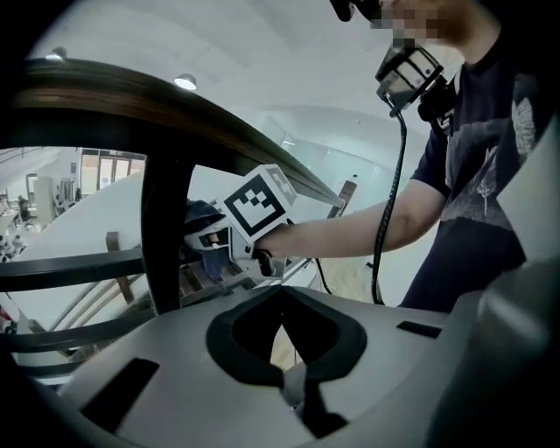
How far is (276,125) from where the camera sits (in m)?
3.00

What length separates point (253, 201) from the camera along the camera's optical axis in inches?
5.28

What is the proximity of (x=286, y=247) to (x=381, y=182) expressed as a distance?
11.511 ft

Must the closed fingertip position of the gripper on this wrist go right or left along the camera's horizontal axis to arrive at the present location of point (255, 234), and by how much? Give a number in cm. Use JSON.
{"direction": "left", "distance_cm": 3.5}

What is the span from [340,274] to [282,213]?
234.2cm

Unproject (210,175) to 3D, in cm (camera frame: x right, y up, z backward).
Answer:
(-91.3, 61.6, -153.3)

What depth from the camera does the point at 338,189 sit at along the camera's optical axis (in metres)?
3.17

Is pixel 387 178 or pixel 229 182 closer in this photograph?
pixel 229 182

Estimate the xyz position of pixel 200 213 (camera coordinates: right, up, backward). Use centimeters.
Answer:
(-12.6, 1.6, -18.8)

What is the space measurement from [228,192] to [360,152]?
3.70 meters

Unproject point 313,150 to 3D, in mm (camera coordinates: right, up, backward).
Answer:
(919, 2048, -3417)

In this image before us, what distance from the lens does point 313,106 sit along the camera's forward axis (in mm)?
1501

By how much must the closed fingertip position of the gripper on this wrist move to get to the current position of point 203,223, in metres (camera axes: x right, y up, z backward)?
(-0.122, 0.053, -0.067)

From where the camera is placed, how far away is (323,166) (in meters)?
3.32

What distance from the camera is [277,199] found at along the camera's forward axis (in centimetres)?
13.7

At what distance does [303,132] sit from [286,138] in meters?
0.53

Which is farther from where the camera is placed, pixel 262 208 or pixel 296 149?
pixel 296 149

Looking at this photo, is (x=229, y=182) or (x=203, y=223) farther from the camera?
(x=229, y=182)

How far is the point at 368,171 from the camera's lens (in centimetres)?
272.5

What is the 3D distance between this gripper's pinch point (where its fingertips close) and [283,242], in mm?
73

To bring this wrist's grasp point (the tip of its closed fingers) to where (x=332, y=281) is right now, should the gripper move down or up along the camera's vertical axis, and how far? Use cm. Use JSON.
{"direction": "down", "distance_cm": 81.8}

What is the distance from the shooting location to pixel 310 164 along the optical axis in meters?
3.52

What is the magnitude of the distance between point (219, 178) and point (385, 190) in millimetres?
3396

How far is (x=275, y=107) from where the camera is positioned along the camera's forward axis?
186.5cm

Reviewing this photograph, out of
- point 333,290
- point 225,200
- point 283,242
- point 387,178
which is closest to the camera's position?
point 225,200

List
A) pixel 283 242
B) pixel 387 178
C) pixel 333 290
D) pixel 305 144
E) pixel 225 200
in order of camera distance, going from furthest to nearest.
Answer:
pixel 305 144 > pixel 387 178 > pixel 333 290 > pixel 283 242 > pixel 225 200

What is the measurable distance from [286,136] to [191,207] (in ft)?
13.52
